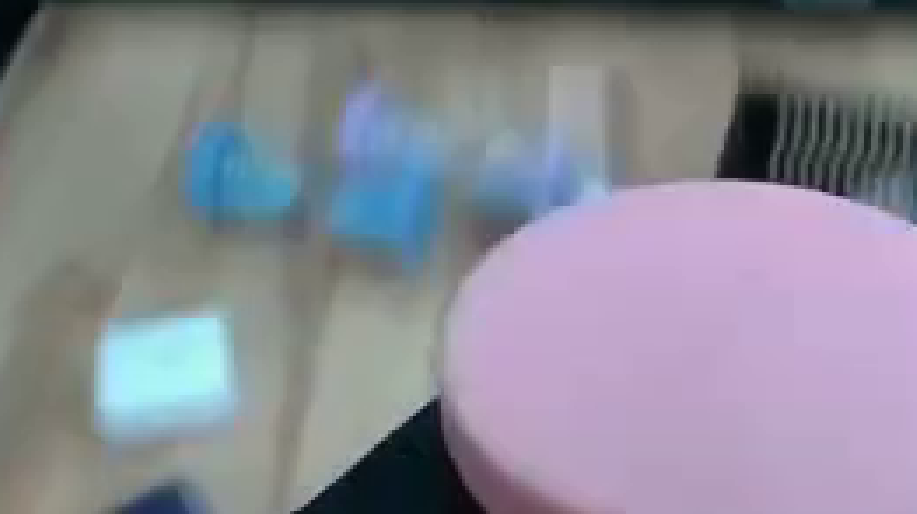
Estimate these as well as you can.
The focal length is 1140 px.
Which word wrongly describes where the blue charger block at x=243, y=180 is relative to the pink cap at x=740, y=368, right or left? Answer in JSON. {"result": "right"}
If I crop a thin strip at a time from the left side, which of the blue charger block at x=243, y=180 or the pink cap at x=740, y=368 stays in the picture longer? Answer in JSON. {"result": "the pink cap"}
